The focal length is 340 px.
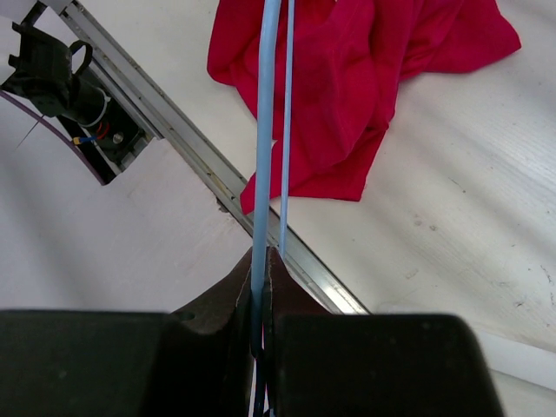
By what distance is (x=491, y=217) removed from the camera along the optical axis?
330 millimetres

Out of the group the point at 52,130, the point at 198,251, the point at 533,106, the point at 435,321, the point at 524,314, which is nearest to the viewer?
the point at 435,321

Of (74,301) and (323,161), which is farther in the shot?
(74,301)

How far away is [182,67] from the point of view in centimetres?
50.7

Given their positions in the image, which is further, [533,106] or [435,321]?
[533,106]

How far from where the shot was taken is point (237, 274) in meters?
0.104

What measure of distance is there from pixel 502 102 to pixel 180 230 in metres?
0.401

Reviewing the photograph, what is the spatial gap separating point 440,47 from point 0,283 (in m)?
0.736

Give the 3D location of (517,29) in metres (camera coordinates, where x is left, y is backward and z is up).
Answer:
(-0.251, -0.353, 0.193)

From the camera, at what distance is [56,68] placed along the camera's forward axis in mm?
432

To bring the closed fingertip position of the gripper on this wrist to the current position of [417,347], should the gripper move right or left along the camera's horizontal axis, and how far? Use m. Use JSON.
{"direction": "right", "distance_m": 0.019}

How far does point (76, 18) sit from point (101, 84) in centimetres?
19.0

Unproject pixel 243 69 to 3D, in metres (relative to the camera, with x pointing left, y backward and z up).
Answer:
(0.045, -0.439, 0.186)

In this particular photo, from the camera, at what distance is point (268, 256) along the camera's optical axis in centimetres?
12.6

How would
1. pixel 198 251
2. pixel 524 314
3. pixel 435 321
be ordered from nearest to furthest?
pixel 435 321 < pixel 524 314 < pixel 198 251

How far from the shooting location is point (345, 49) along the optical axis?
11.50 inches

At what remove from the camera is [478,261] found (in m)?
0.328

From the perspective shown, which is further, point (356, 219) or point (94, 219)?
point (94, 219)

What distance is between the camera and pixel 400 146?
37.4cm

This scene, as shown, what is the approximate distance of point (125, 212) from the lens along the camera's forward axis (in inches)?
19.50

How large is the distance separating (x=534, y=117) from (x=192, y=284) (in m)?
0.420

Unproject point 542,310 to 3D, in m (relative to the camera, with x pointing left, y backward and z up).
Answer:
(-0.238, -0.303, -0.087)

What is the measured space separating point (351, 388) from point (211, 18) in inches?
22.65

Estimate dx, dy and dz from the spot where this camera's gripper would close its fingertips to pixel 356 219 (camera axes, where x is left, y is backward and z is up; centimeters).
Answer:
(-9.3, -22.7, 1.0)

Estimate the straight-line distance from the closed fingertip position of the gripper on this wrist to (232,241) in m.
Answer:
0.279

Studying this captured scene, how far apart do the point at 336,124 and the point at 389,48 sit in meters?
0.101

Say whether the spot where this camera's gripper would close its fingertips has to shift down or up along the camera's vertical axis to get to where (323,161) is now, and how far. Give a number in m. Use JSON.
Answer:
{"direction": "up", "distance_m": 0.069}
